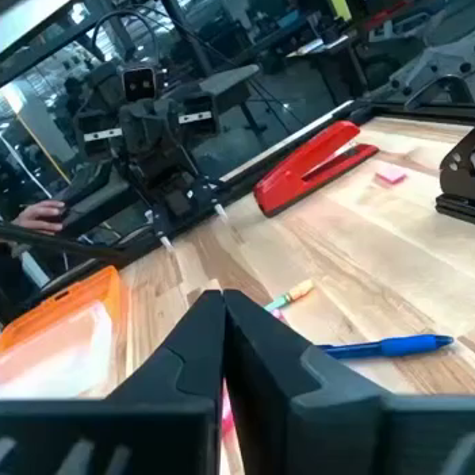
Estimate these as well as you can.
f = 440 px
[request] How far away from the fingertips is the pen at (421, 344)?
[reply] 24.1 centimetres
